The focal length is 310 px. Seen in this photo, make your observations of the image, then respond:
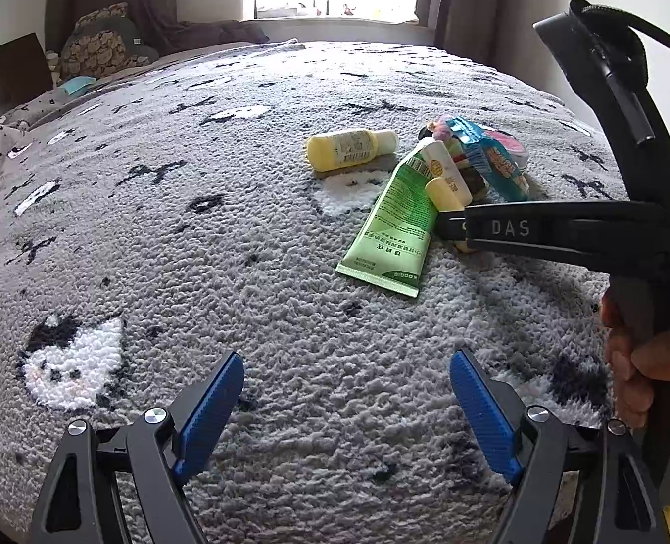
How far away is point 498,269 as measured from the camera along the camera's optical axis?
169 mm

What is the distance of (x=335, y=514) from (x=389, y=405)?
52 mm

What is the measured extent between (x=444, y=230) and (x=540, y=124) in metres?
0.41

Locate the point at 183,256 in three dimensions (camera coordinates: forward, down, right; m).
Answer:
(0.172, -0.010, -0.093)

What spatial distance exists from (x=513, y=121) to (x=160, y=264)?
49.1 cm

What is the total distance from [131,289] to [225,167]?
0.464ft

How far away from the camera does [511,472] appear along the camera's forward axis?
55mm

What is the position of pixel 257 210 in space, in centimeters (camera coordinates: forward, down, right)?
(20.1, -4.1, -5.3)

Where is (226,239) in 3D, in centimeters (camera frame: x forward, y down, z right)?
(18.2, -2.0, -6.8)

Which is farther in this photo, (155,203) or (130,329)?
(155,203)

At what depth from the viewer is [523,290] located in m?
0.16

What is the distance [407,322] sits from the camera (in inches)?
5.67

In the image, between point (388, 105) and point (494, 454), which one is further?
point (388, 105)

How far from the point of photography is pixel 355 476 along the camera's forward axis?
0.10 meters

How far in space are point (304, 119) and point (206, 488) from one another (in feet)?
1.15

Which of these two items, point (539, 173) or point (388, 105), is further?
point (388, 105)

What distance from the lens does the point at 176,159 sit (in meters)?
0.27

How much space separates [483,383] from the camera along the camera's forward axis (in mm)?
89

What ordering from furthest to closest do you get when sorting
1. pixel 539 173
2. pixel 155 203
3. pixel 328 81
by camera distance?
pixel 328 81 → pixel 539 173 → pixel 155 203

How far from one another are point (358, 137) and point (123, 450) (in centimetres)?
24.6

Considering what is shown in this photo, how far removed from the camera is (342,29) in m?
1.24

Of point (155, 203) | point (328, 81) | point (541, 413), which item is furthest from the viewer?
point (328, 81)

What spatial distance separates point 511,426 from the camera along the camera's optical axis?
0.220ft
